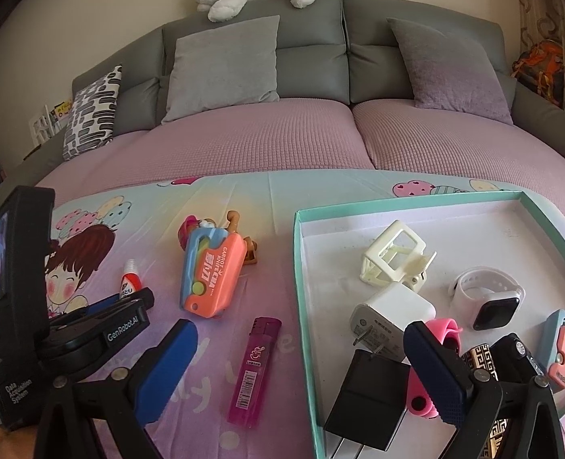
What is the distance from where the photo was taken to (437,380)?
0.064 metres

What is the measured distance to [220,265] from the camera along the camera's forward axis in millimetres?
184

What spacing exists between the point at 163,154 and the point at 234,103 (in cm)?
32.0

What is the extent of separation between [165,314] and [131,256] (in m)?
0.104

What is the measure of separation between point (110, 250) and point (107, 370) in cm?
16.2

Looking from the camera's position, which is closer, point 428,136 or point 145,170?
point 428,136

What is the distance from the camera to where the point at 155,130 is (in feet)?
2.270

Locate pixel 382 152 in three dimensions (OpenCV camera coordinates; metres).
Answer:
(0.187, -0.150, 0.430)

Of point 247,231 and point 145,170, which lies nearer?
point 247,231

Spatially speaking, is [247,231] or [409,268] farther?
[247,231]

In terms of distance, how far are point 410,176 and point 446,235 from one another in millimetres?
124

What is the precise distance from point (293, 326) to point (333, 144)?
0.354 meters

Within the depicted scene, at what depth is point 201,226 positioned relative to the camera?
8.67 inches

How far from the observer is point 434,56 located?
0.534 m

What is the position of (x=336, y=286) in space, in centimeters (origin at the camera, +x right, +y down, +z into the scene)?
(4.2, 4.5, 19.0)

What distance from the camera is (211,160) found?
0.434 meters

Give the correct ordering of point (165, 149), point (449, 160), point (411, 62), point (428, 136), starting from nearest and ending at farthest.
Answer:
point (449, 160) < point (428, 136) < point (165, 149) < point (411, 62)

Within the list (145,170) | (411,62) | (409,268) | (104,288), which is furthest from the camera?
(411,62)

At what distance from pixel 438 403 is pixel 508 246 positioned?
223mm

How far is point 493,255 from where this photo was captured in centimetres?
17.7

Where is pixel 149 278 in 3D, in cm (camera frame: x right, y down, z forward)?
(-13.6, 4.7, 22.4)

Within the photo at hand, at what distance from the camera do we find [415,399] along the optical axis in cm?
8.8

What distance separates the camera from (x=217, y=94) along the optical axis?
0.687 m
